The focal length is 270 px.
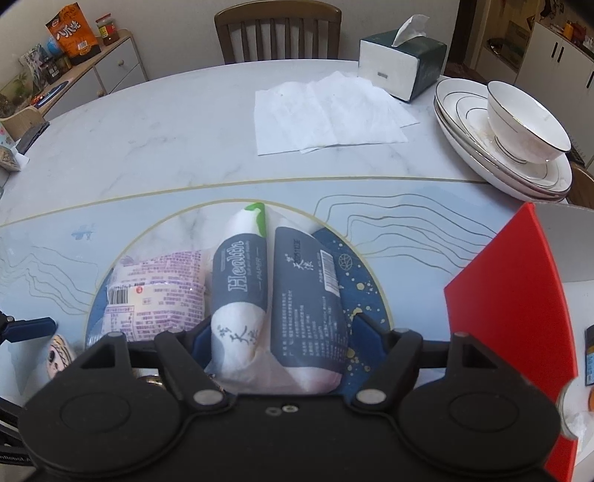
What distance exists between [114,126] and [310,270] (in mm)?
393

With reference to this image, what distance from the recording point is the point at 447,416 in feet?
0.149

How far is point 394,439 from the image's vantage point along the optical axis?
0.043 meters

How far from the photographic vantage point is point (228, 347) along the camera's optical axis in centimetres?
10.5

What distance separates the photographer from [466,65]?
1.947m

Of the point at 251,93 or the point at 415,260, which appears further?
the point at 251,93

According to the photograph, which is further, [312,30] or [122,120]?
[312,30]

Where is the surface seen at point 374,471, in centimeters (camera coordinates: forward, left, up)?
(3.6, -1.5, -3.8)

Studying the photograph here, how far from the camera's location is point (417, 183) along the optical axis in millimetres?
243

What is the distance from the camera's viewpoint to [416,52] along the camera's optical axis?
0.839ft

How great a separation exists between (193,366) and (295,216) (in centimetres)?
17.5

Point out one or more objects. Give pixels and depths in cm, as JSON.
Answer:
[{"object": "red box", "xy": [509, 297], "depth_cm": 11.0}, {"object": "tissue packs", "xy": [282, 297], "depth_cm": 15.8}]

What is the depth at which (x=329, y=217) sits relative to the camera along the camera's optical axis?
8.97 inches

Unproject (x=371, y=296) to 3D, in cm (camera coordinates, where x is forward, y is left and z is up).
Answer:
(19.3, -5.9, -3.1)

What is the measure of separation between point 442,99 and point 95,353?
1.175ft

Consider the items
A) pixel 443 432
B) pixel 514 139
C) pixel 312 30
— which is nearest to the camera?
pixel 443 432

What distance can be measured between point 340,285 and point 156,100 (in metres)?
0.403

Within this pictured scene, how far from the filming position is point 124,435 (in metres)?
0.038
